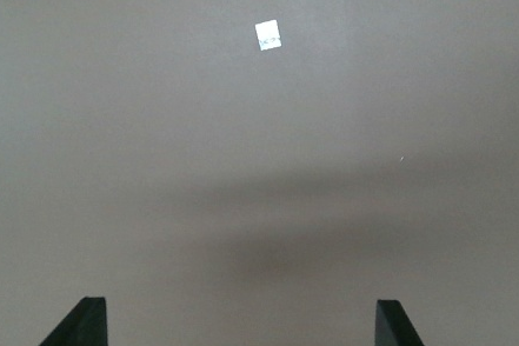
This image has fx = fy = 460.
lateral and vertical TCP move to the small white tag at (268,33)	1 cm to the right, 15 cm up.
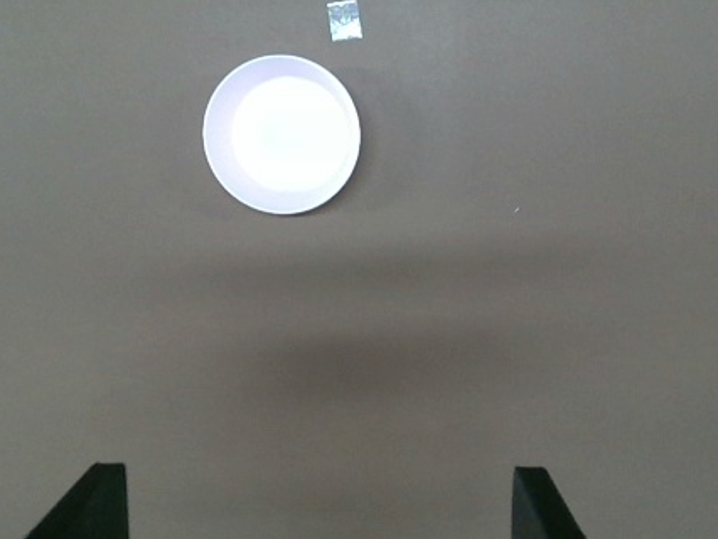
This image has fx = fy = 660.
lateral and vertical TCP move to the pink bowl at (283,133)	6 cm to the left, 11 cm up.
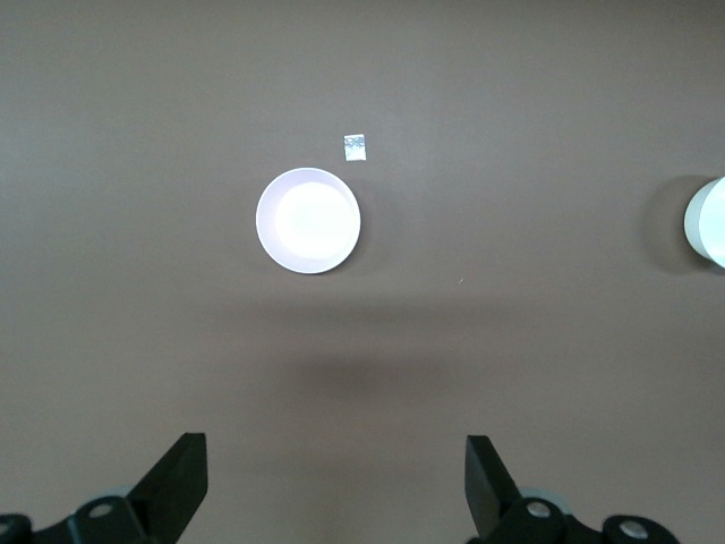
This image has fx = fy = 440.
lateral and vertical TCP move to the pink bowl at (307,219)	6 cm to the left, 10 cm up.
